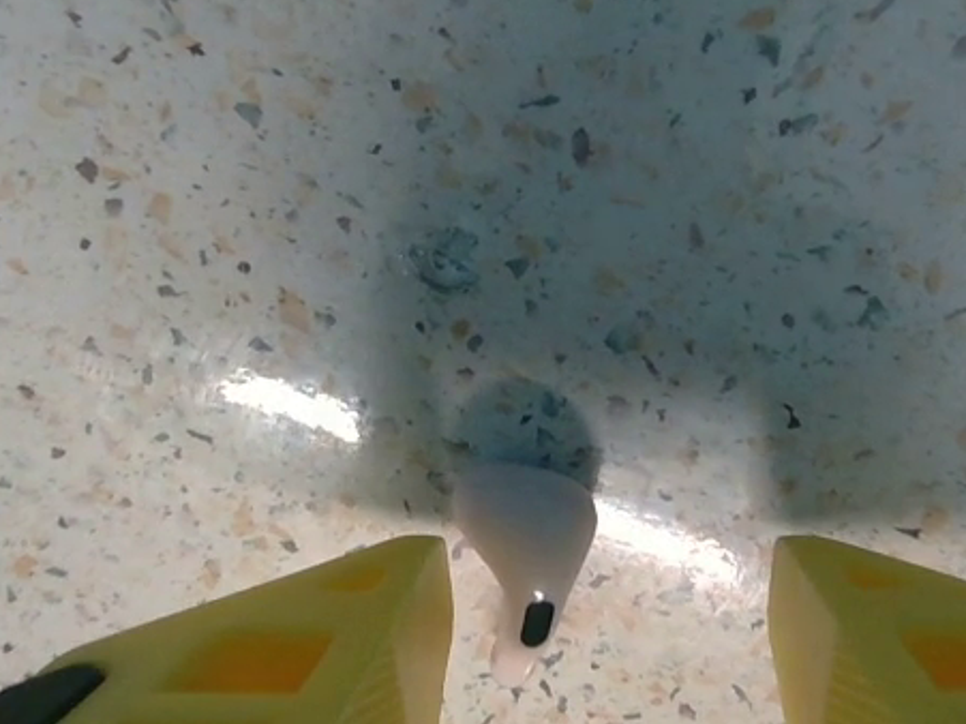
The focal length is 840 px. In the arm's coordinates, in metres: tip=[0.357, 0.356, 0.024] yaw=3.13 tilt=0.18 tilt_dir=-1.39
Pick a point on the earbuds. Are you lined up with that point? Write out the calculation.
Earbuds: at (525, 532)
Where the gripper would land: (611, 527)
Gap right in the image ≈ -0.009 m
Gap up in the image ≈ 0.006 m
Image right, in the arm's axes = (cos(yaw), sin(yaw)) = (cos(3.13), sin(3.13)) = (-1.000, 0.012)
Image up, in the arm's axes = (-sin(yaw), cos(yaw)) = (-0.012, -1.000)
Move = gap right × image right + gap up × image up = -0.009 × (-1.000, 0.012) + 0.006 × (-0.012, -1.000) = (0.009, -0.006) m
Target = tip + move = (0.357, 0.356) + (0.009, -0.006) = (0.366, 0.350) m
Length of the move = √(0.009² + (-0.006)²) = 0.011 m
Lined up (within 0.02 m)? 0.011 < 0.02, so yes
